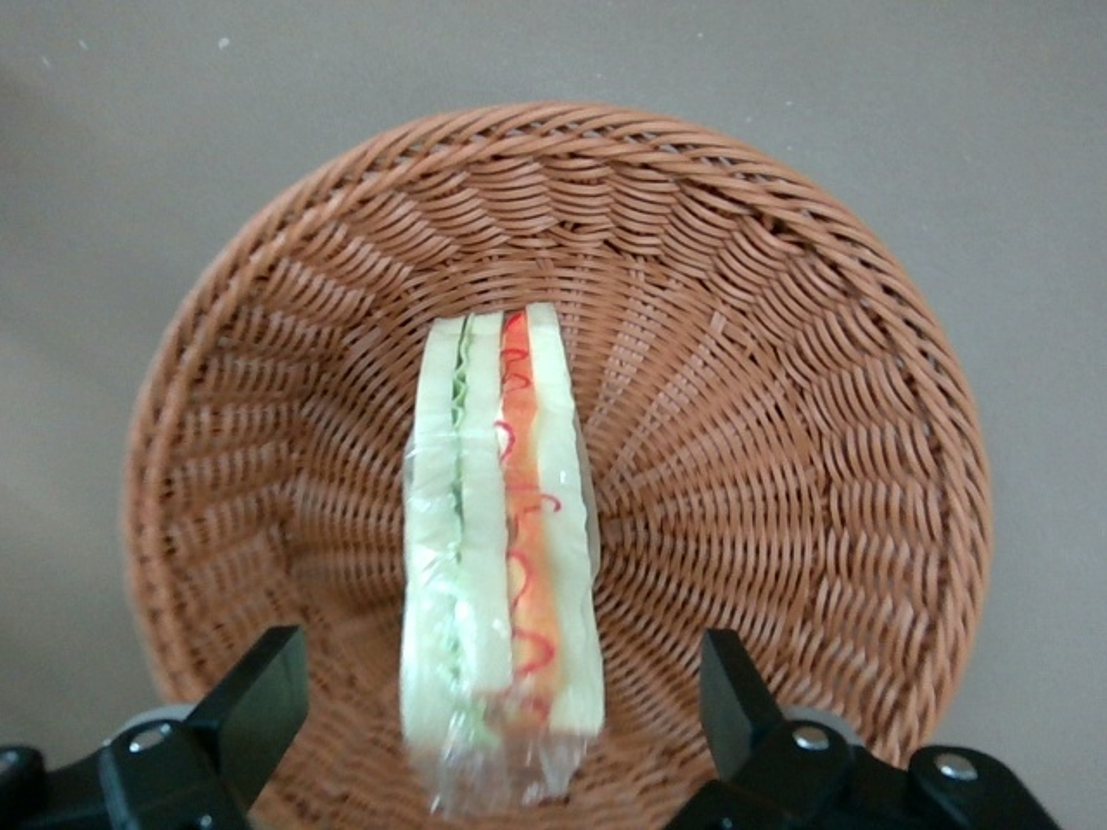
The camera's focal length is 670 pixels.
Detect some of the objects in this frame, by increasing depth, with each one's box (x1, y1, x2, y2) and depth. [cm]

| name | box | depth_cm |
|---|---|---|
| wrapped sandwich | [401, 304, 604, 814] | 15.5 |
| brown wicker basket | [125, 104, 991, 828] | 26.1 |

